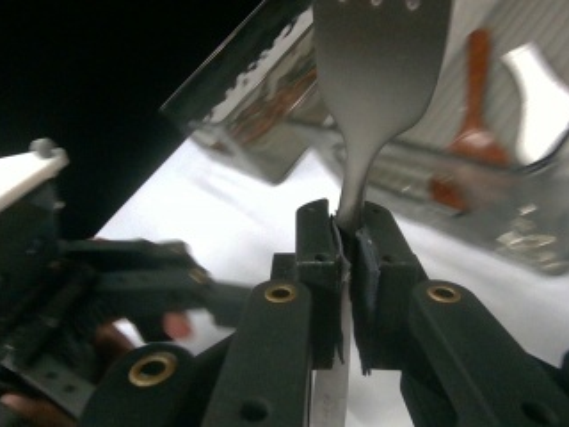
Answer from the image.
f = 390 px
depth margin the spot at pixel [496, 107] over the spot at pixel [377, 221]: 14.7 cm
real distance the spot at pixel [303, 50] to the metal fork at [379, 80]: 24.8 cm
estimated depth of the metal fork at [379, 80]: 8.3 cm
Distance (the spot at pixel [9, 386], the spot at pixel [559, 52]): 33.5 cm
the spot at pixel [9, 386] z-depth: 14.0 cm
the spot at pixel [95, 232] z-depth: 54.7 cm
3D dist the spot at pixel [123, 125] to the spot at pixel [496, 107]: 46.1 cm
